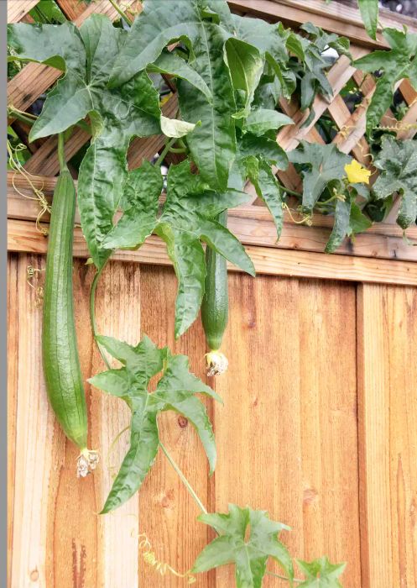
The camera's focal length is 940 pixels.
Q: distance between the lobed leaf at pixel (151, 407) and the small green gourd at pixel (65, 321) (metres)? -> Approximately 0.153 metres.
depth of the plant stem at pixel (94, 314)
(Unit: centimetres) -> Approximately 122.9 centimetres.
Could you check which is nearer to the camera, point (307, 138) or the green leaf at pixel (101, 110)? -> The green leaf at pixel (101, 110).
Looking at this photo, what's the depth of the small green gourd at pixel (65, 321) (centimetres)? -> Approximately 112.4 centimetres.
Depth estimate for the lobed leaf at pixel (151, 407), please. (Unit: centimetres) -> Approximately 116.2 centimetres.
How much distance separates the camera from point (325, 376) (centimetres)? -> Approximately 146.0 centimetres.
